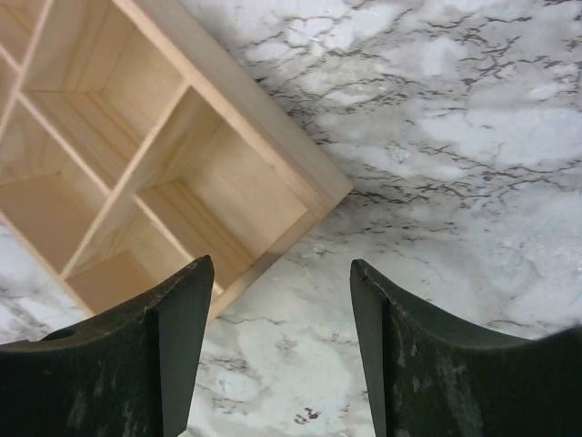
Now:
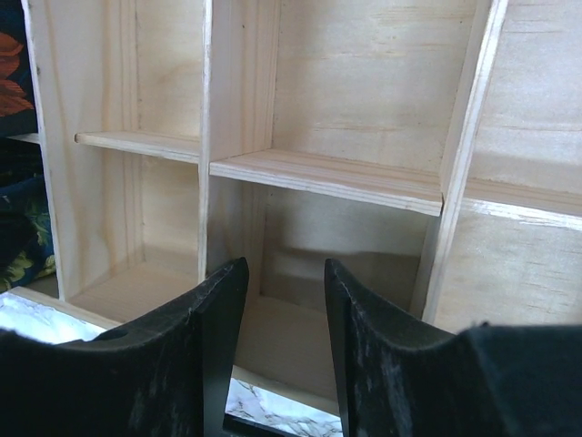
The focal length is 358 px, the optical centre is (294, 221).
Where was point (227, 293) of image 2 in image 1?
on the gripper
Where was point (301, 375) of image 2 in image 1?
out of view
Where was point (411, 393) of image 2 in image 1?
on the gripper
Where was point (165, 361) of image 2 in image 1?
on the gripper
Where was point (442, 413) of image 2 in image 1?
on the gripper
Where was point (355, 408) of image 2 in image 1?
on the gripper
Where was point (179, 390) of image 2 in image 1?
on the gripper
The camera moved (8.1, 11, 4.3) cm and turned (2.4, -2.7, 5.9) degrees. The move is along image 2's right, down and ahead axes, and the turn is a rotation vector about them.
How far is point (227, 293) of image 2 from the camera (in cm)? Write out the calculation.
Match in image 1: it moves with the camera, so can't triangulate
Estimated depth ~ 12.7 cm
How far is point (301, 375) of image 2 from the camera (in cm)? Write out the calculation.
Match in image 1: out of view, so can't triangulate
Estimated depth ~ 13.6 cm
